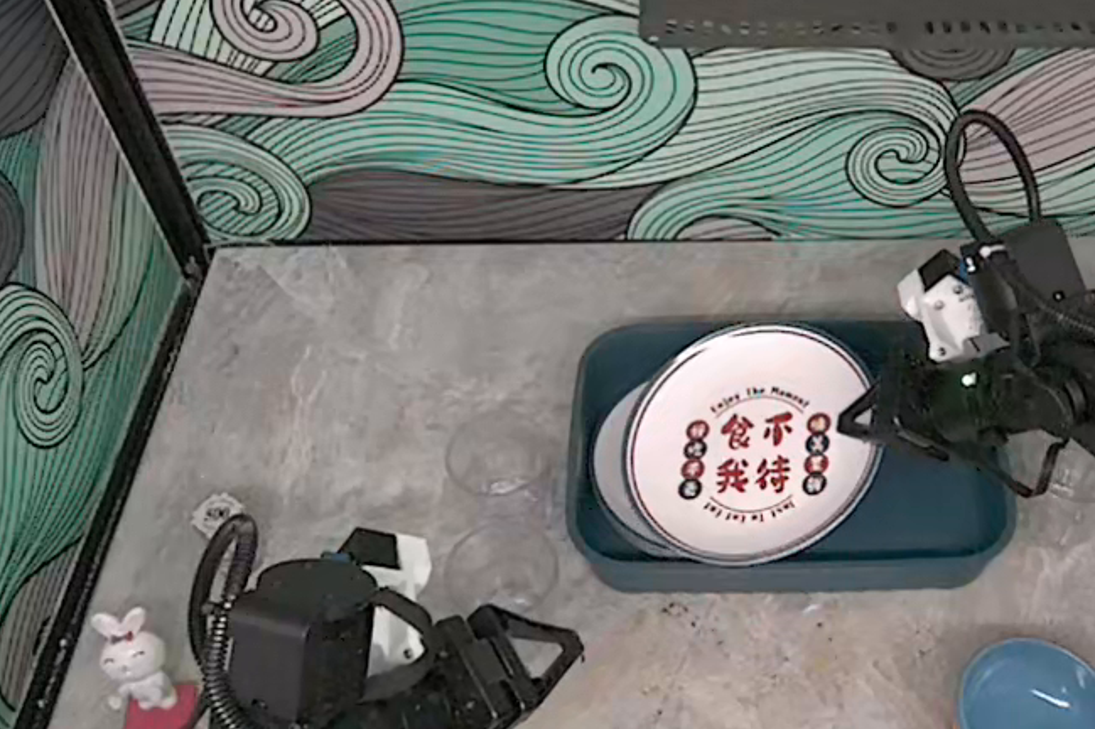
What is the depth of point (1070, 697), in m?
0.848
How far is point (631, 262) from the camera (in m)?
1.243
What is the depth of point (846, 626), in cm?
98.1
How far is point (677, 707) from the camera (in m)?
0.928
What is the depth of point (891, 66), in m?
1.151
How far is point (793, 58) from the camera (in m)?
1.117
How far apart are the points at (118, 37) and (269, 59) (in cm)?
12.7
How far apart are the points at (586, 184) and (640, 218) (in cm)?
6.8
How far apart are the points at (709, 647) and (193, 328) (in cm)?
60.8
